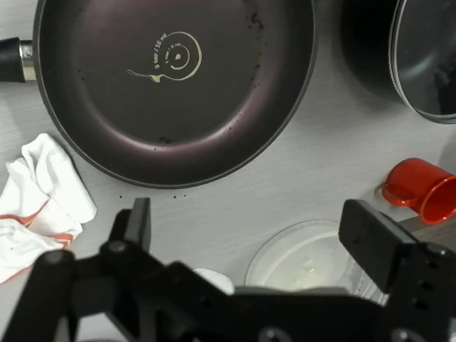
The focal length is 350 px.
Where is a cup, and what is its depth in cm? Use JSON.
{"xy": [422, 188], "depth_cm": 56.8}
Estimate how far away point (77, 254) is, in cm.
52.0
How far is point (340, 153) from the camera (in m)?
0.552
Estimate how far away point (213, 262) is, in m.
0.597
